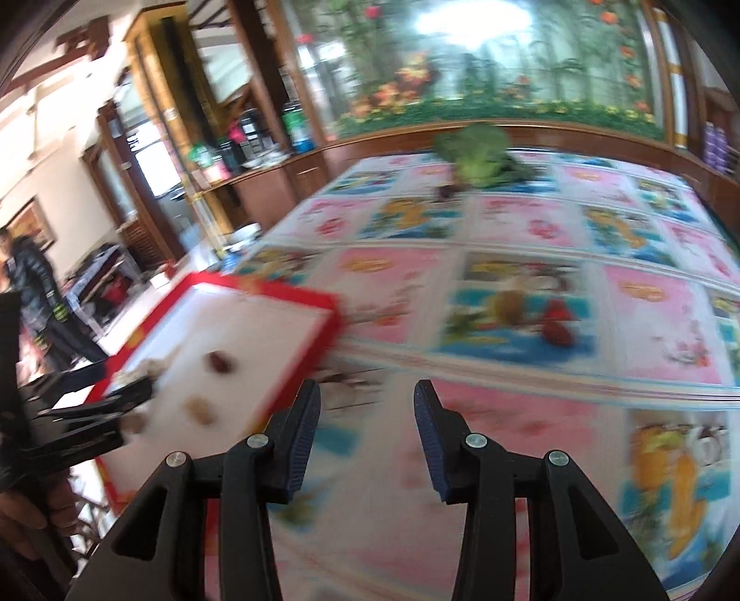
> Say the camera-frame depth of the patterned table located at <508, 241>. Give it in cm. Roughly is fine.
26 cm
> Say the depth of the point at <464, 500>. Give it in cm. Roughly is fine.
6 cm
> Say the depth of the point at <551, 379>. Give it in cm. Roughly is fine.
15 cm
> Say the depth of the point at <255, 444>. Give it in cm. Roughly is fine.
7 cm
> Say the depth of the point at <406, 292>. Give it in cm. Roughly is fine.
24 cm
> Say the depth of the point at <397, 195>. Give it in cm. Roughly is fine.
42 cm
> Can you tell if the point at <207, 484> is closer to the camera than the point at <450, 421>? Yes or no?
Yes
